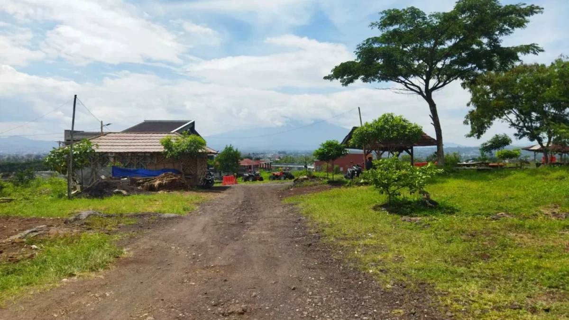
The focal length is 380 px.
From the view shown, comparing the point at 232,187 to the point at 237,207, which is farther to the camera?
the point at 232,187

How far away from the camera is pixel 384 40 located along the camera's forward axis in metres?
21.5

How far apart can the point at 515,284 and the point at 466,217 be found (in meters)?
4.79

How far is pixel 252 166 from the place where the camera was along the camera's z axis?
7500 centimetres

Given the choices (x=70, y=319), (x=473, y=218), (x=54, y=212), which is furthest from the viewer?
(x=54, y=212)

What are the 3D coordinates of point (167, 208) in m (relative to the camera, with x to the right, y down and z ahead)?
(-4.35, 1.81, 13.94)

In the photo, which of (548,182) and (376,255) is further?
(548,182)

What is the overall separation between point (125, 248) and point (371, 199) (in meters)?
8.61

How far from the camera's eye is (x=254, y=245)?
326 inches

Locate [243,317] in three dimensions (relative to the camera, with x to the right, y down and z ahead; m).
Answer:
(-0.48, 1.88, 4.48)

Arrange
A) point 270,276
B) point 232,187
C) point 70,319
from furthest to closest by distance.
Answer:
point 232,187, point 270,276, point 70,319

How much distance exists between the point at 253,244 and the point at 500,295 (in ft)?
16.3

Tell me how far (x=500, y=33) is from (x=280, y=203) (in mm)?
15099

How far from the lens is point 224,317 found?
449 cm

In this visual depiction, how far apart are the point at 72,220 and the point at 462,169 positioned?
19138 mm

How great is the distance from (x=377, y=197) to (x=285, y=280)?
866 centimetres

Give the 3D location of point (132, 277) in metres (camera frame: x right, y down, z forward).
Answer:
(-2.47, 1.91, 6.12)

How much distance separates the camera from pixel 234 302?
4941 millimetres

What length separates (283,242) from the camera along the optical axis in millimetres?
8469

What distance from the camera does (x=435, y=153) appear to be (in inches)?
1097

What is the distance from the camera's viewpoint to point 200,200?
57.0ft

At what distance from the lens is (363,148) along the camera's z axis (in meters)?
22.6

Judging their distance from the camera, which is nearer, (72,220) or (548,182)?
(72,220)
